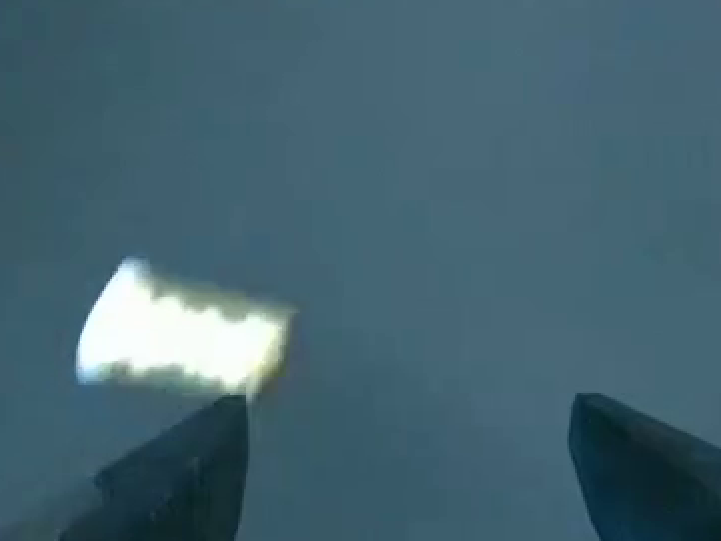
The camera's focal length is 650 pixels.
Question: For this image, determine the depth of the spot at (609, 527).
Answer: 91 millimeters.

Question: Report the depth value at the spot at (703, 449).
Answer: 81 millimeters.

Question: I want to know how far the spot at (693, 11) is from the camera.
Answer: 281 millimeters.

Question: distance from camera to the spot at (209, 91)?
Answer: 263 millimeters.

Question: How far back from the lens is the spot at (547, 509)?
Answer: 234 millimeters.

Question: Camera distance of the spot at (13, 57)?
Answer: 262 millimeters.

